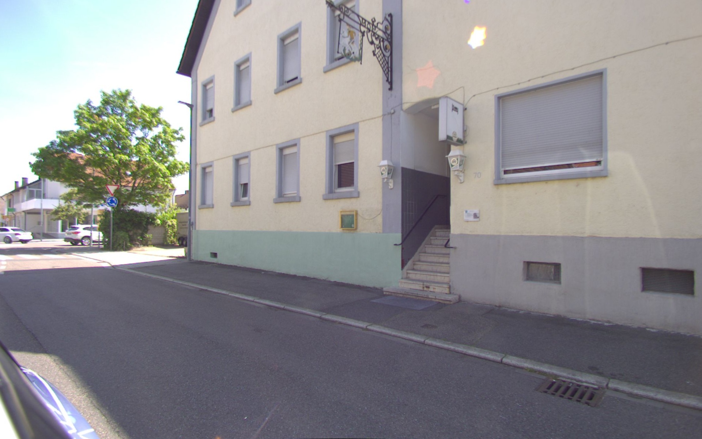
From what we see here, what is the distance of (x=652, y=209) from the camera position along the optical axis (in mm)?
5135

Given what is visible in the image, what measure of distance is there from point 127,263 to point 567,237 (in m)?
15.9

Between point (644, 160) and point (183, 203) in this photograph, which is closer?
point (644, 160)

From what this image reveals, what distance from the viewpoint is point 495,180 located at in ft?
21.8

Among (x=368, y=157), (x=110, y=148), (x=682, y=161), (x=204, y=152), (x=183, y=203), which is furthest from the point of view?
(x=183, y=203)

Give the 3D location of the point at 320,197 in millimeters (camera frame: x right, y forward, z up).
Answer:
(-669, 9842, 561)

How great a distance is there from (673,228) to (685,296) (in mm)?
894

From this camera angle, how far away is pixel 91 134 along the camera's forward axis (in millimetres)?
21622

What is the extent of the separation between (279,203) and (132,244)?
18.1m

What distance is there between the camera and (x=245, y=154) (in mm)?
12589

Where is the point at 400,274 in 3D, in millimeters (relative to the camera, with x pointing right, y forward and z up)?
(1191, 7966, -1202)

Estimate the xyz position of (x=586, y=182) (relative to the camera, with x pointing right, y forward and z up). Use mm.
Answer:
(3748, 5669, 545)

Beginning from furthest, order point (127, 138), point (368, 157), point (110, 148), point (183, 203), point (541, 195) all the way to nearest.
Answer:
1. point (183, 203)
2. point (110, 148)
3. point (127, 138)
4. point (368, 157)
5. point (541, 195)

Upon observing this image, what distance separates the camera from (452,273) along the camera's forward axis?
7564 mm

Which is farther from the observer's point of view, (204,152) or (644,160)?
(204,152)

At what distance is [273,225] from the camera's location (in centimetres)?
1138

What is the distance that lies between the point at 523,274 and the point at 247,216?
8974mm

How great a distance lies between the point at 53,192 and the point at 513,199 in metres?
55.8

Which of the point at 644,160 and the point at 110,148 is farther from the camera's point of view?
the point at 110,148

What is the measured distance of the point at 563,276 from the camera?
5.96 m

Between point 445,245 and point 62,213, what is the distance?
41.9m

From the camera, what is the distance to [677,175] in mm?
4973

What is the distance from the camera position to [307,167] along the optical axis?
33.7ft
